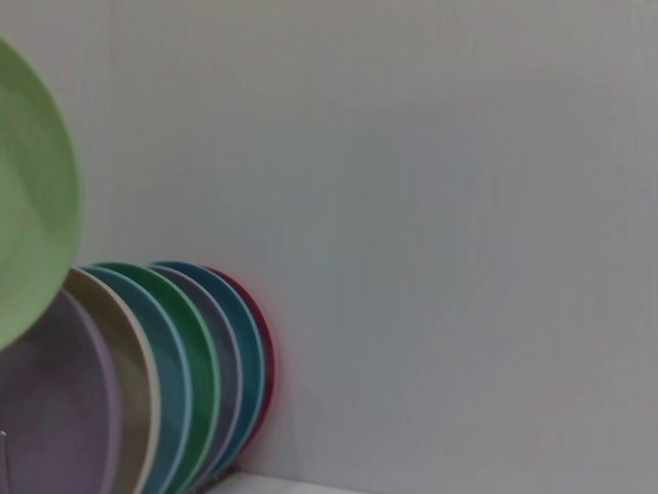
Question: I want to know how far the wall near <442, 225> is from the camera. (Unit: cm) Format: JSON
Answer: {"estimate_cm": 50.3}

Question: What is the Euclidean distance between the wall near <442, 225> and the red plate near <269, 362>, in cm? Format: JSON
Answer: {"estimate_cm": 19.6}

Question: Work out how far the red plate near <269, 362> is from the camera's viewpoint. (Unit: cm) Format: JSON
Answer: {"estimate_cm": 55.7}

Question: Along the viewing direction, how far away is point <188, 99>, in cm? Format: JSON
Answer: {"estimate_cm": 60.9}

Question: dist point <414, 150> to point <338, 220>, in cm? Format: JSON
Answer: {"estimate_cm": 8.9}

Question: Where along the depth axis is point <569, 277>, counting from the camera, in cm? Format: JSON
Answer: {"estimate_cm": 46.1}

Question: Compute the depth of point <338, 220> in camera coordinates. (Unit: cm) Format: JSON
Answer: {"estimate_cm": 54.2}

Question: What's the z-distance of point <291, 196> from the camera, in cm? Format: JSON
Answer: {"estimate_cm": 56.2}

